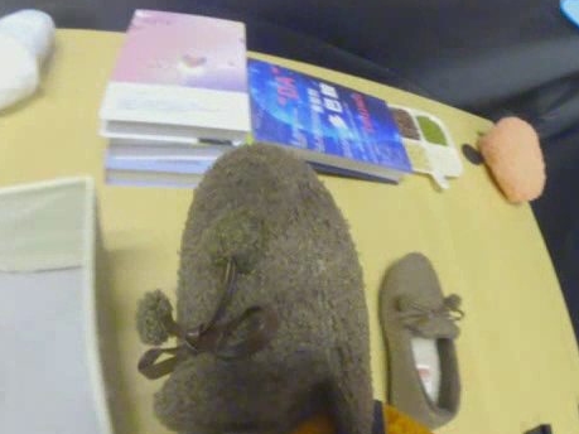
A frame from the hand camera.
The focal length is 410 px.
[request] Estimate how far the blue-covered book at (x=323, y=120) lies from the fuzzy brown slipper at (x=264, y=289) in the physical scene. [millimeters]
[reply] 470 millimetres
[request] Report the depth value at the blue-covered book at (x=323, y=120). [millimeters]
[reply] 554 millimetres
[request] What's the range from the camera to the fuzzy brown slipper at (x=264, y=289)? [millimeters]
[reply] 122 millimetres
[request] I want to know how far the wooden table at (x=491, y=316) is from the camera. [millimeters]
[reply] 552 millimetres
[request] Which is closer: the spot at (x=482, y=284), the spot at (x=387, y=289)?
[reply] the spot at (x=387, y=289)
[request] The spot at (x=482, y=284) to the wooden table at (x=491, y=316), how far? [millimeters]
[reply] 61 millimetres
